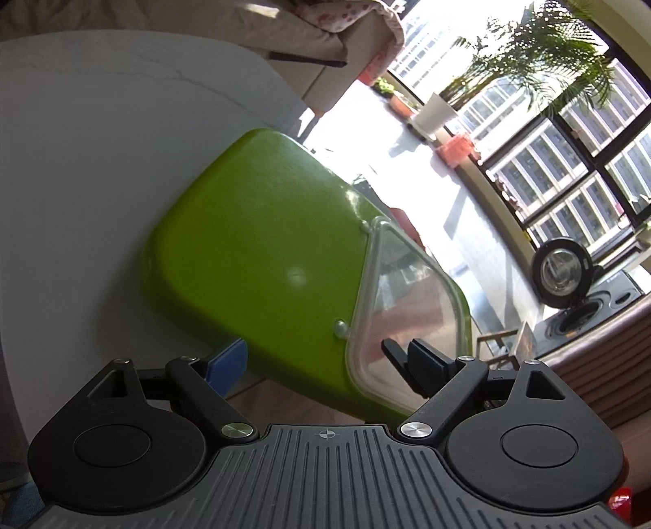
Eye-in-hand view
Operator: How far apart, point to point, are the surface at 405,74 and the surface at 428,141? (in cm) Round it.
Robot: It comes to 114 cm.
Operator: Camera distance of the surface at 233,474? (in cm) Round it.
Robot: Somewhere near 5 cm.
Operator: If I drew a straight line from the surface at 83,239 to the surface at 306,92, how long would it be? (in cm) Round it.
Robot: Estimated: 128 cm.
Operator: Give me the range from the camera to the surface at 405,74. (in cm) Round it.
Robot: Around 288 cm.
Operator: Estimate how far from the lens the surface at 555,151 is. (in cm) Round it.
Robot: Its depth is about 191 cm.
